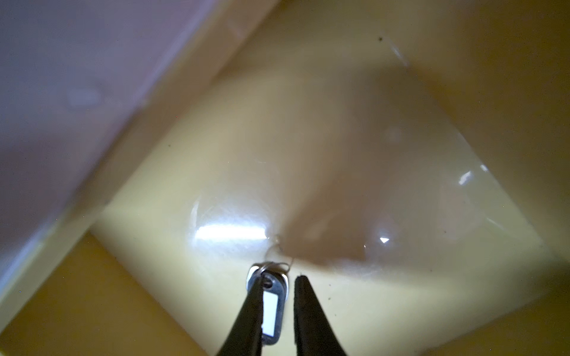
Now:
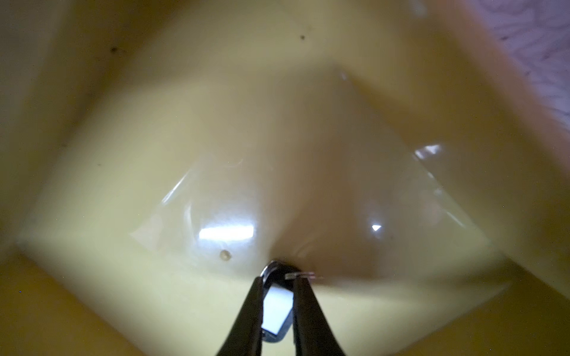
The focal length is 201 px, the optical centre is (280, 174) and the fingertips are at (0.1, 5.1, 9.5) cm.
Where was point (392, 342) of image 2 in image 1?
[432, 335]
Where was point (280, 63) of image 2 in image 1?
[357, 61]
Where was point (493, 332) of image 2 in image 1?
[541, 331]
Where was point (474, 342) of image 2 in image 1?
[521, 339]
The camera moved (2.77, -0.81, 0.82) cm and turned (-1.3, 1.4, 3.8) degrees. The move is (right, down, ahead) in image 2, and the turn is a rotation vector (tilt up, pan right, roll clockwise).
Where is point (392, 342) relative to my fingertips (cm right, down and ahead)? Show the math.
Same point in image 1: (432, 335)
Lens distortion: small
Corrected for the turn = (432, 335) rotated by (1.3, -1.4, -3.8) degrees = (432, 315)
Shift in x = 432 - 392 = 40 px
Pixels from centre = 432 - 280 = 152 px
Depth = (focal length * move right - pixels from centre * move ahead) / shift = (201 * 2.77 - 152 * 0.82) / 40 = (556.77 - 124.64) / 40 = 432.13 / 40 = 10.8 cm
Right of the camera ≈ 6.1 cm
Down from the camera ≈ 8.5 cm
Offset = (right, down, depth) - fingertips = (6.1, 8.5, 10.8) - (0.1, 5.1, 9.5) = (6.0, 3.4, 1.3) cm
Between the fingers? no
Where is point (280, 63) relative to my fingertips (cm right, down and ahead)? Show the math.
Same point in image 1: (357, 61)
Lens distortion: small
Corrected for the turn = (357, 61) rotated by (1.3, -1.4, -3.8) degrees = (345, 51)
Shift in x = 345 - 280 = 65 px
Pixels from centre = 345 - 280 = 65 px
Depth = (focal length * move right - pixels from centre * move ahead) / shift = (201 * 2.77 - 65 * 0.82) / 65 = (556.77 - 53.3) / 65 = 503.47 / 65 = 7.7 cm
Right of the camera ≈ 0.0 cm
Down from the camera ≈ -4.0 cm
Offset = (right, down, depth) - fingertips = (0.0, -4.0, 7.7) - (0.1, 5.1, 9.5) = (-0.1, -9.1, -1.8) cm
Between the fingers? no
